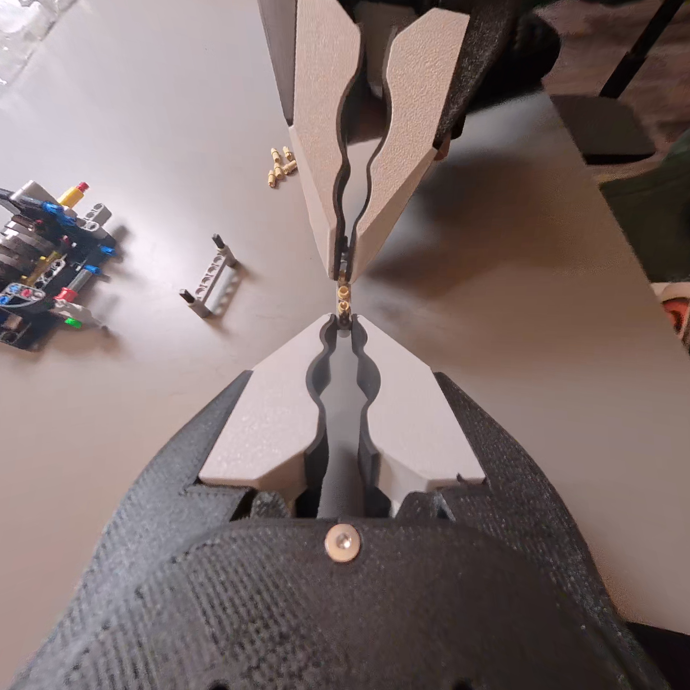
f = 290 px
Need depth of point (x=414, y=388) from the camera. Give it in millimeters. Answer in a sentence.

The image puts point (x=414, y=388) at a depth of 89 millimetres.

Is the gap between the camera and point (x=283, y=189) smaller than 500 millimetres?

yes

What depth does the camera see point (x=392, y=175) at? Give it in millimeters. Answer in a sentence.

The estimated depth of point (x=392, y=175) from the camera is 118 millimetres.

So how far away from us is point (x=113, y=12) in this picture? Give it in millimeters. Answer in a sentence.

The z-distance from the camera to point (x=113, y=12) is 319 millimetres.

